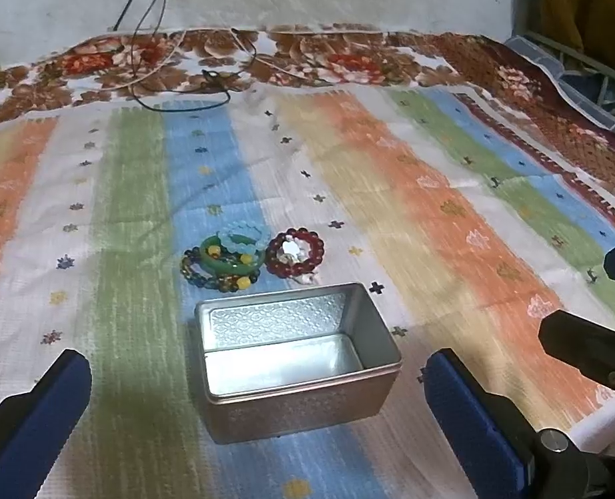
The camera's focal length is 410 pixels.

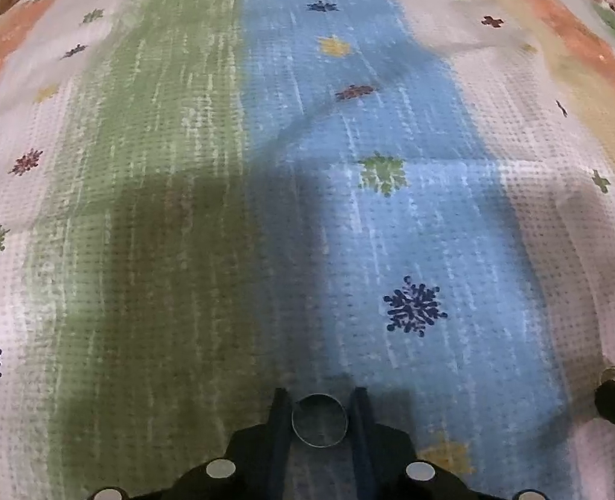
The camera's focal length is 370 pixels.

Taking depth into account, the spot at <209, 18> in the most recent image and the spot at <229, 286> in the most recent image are 20.6 centimetres apart.
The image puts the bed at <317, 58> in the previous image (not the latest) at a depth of 96.3 centimetres.
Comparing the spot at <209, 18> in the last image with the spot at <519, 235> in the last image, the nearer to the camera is the spot at <519, 235> in the last image.
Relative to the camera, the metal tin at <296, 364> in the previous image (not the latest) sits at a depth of 34.5 centimetres.
